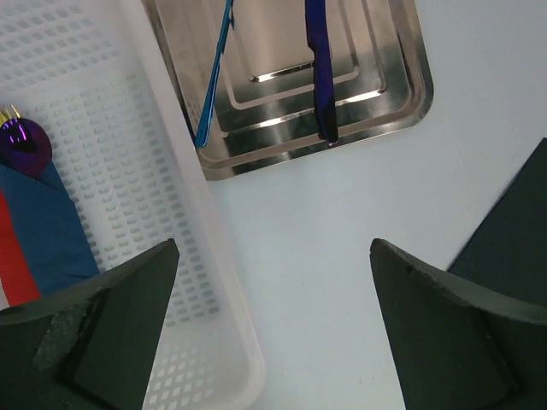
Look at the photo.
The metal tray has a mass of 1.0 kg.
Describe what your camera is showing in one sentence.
Two black gripper fingers are above a white surface with a shiny metal tray holding two slim coloured items, a white perforated basket with a few colourful things in it, and a dark flat object at the right.
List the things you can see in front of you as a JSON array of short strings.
["metal tray", "blue utensil handle", "dark purple utensil handle", "white perforated basket", "shiny purple round object", "blue and red material", "dark flat object", "white table", "gripper fingers"]
Please report the distance between the lens and the spot at pixel (250, 184). I need it in cm. A rough figure will do. Format: JSON
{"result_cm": 34}
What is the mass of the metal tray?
The metal tray has a mass of 1.0 kg.
Which object, the spot at pixel (480, 261) or the spot at pixel (23, 127), has more distance to the camera? Format: JSON
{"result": "spot at pixel (480, 261)"}
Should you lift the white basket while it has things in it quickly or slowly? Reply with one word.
Slowly
depth check: the spot at pixel (457, 307) vs the steel tray at (423, 85), which is farther
Format: JSON
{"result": "steel tray at (423, 85)"}
